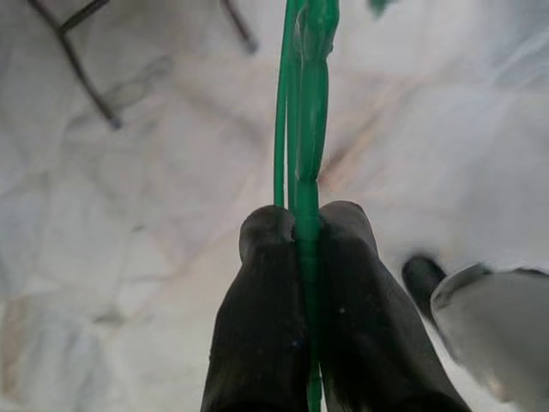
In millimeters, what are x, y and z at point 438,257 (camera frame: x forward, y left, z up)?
(592, -277, -86)

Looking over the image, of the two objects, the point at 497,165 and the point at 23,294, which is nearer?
the point at 497,165

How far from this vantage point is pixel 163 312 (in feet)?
2.630

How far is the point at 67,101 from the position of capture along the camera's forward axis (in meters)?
0.940

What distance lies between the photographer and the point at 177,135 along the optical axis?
82.4 cm

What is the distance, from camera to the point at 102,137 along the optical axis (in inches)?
35.06

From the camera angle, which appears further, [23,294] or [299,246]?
[23,294]

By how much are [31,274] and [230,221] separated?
63.3 centimetres

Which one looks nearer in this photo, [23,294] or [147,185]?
[147,185]

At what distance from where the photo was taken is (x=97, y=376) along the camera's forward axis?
849mm

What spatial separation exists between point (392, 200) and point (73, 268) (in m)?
0.812

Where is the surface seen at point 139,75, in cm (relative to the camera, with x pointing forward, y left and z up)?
(87.1, 35.4, 33.8)

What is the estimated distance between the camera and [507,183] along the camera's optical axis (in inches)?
22.24

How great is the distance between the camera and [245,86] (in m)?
0.772

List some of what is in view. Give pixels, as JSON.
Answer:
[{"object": "thin green hanger", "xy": [301, 103]}]

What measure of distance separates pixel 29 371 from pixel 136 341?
1.223 feet

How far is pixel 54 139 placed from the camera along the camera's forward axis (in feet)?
3.104

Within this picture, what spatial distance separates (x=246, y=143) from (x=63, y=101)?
582 mm
